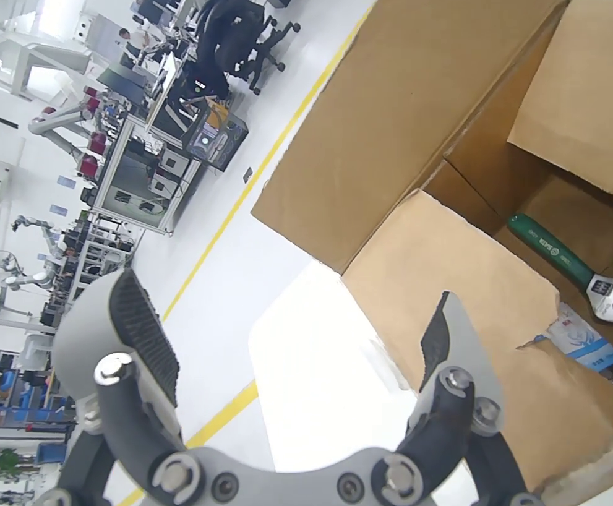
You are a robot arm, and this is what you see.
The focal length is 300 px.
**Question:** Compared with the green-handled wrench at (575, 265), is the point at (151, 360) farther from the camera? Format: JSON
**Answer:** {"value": false}

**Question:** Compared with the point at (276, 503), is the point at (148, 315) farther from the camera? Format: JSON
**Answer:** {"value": true}

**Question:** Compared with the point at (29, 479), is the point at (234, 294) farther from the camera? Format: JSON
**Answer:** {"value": false}

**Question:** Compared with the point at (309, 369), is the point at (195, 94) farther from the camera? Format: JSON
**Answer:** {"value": true}

